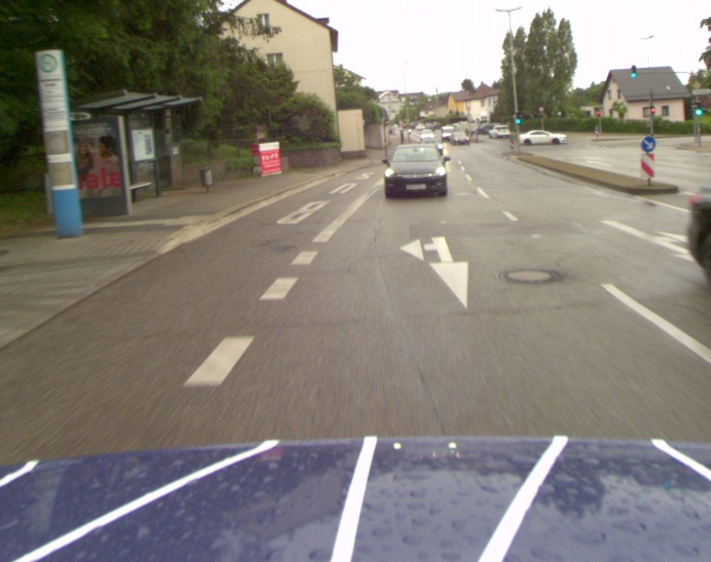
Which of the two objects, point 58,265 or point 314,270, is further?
point 58,265

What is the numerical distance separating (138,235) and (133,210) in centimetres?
470

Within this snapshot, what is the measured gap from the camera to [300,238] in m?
10.5

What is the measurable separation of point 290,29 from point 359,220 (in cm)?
2918

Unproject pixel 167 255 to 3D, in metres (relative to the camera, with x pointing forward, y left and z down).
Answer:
(9.17, 2.99, -0.45)

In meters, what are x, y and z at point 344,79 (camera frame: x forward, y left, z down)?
(53.94, 1.16, -20.12)

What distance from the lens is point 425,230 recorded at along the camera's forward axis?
11.0 m

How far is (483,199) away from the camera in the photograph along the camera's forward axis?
15349 millimetres

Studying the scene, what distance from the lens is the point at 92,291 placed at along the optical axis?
23.8 ft

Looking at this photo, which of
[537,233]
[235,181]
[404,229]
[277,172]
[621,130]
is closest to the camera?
[537,233]

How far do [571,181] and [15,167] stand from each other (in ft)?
60.3

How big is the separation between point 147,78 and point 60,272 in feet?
33.2

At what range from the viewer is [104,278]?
7967mm

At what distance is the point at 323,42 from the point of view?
3654 cm

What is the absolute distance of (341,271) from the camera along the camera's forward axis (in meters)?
7.80

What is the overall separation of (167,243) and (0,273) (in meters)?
2.47

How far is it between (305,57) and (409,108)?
114 feet

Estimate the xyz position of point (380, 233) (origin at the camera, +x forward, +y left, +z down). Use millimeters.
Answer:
(10871, -472, -954)

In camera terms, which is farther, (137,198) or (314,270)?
(137,198)

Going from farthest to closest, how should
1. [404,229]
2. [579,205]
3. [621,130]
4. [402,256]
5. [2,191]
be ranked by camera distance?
1. [621,130]
2. [2,191]
3. [579,205]
4. [404,229]
5. [402,256]

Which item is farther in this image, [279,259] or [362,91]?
[362,91]

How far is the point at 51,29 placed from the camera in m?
10.1

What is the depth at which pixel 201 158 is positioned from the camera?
24799 millimetres
